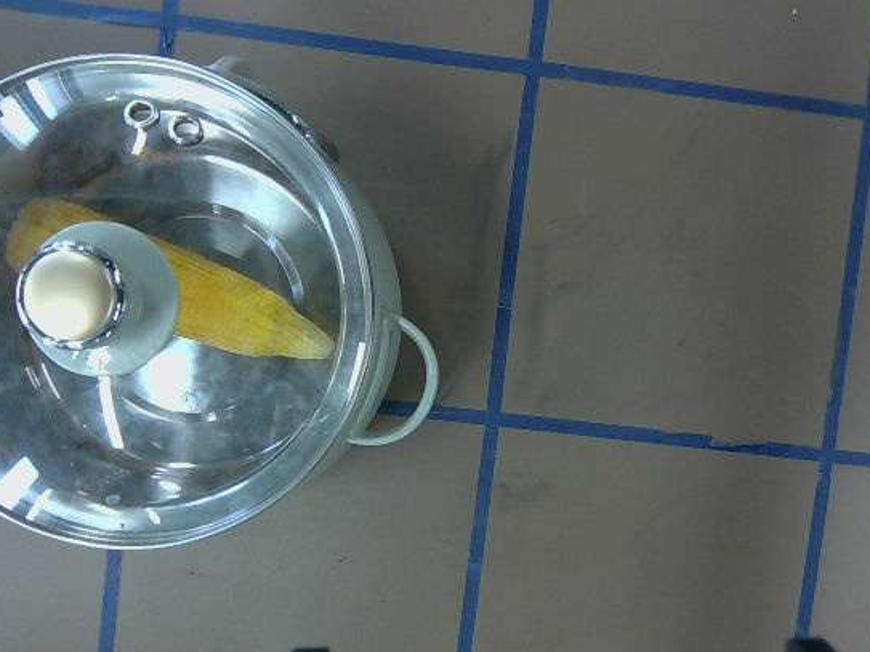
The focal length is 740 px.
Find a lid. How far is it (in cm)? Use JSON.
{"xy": [223, 434], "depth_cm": 42.6}
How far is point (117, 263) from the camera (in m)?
0.311
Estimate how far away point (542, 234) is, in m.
0.506
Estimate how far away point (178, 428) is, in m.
0.427
